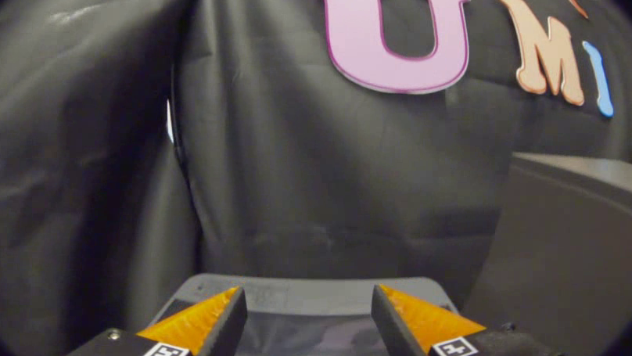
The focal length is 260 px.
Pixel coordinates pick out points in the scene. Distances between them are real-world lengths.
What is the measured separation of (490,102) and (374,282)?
1.426 ft

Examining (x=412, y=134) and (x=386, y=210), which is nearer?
(x=412, y=134)

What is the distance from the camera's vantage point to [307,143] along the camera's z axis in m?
0.462

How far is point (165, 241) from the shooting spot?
378 millimetres

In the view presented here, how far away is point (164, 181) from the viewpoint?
15.49 inches

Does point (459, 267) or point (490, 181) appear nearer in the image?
point (490, 181)

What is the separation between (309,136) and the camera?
1.503 feet

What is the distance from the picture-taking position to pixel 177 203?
1.353 ft

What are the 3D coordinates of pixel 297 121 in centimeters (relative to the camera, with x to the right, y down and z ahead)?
(-3.3, -11.7, 45.2)

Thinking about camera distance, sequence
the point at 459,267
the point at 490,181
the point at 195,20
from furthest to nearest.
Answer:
the point at 459,267 → the point at 490,181 → the point at 195,20

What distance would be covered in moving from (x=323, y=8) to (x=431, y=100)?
286 millimetres

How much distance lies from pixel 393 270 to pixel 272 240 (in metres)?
0.280

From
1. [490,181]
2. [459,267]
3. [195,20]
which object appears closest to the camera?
[195,20]

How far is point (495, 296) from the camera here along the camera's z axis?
0.219m

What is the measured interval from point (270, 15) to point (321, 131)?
29.1 cm

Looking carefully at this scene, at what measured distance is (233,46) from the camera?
40.4 centimetres

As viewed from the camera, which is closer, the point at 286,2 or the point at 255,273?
the point at 286,2

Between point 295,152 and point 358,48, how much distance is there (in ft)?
0.827

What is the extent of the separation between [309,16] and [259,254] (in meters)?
0.560

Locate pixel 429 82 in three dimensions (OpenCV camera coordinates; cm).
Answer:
(20.4, -20.0, 40.3)

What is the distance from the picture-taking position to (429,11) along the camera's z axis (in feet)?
1.143

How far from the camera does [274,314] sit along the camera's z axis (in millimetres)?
265

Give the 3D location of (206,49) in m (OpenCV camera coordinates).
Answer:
(-0.191, -0.262, 0.370)
